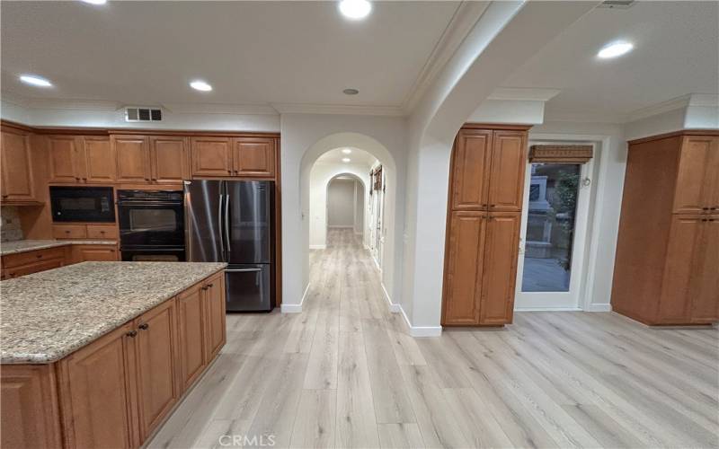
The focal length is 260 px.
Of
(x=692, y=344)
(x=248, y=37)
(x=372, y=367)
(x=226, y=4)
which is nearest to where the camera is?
(x=226, y=4)

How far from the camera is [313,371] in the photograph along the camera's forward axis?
229cm

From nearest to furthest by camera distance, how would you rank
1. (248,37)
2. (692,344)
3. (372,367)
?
(248,37) → (372,367) → (692,344)

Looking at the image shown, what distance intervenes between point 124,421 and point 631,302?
17.1 ft

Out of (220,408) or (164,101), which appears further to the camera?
(164,101)

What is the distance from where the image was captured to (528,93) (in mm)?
2711

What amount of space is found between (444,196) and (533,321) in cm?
213

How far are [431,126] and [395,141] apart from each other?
0.85 meters

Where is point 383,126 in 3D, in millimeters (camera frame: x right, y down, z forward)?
(299, -1237, 3295)

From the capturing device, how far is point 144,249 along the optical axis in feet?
10.8

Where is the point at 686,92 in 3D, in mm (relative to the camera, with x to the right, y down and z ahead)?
(3347, -1358, 2686)

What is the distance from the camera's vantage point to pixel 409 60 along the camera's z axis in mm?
2137

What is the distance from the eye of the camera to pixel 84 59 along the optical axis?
7.18 feet

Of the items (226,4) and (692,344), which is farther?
(692,344)

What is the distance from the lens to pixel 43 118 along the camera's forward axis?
3.26m

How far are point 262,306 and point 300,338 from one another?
87 centimetres

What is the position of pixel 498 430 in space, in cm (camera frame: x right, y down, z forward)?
(92, 136, 173)

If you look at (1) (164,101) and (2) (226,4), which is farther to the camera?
(1) (164,101)

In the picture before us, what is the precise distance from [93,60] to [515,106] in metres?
3.97

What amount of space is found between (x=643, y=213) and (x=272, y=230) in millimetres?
4761

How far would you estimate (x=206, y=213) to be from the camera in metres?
3.20

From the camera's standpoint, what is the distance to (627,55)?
204cm

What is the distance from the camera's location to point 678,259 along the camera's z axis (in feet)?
10.1
